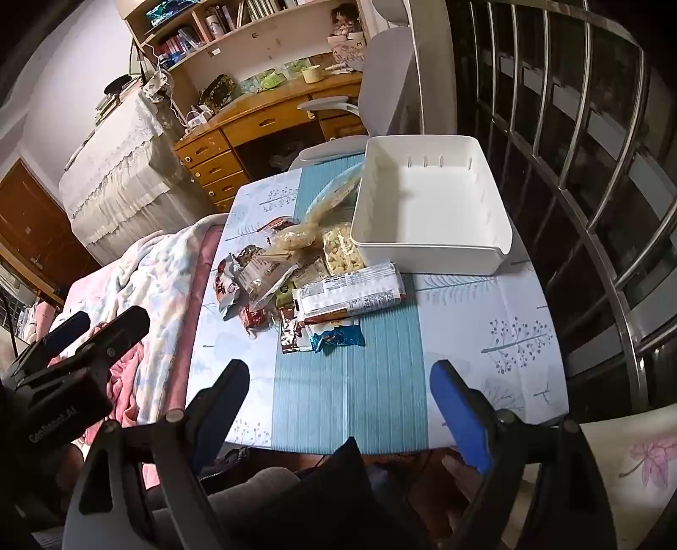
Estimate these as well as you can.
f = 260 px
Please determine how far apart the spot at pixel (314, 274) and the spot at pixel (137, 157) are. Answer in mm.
Approximately 1543 mm
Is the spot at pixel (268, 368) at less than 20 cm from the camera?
No
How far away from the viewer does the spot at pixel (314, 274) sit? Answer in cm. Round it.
Approximately 44 cm
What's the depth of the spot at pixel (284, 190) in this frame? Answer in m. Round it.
Approximately 0.63 m
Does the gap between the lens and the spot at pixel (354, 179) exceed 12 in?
Yes
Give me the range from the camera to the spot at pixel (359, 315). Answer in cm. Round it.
Approximately 41 cm
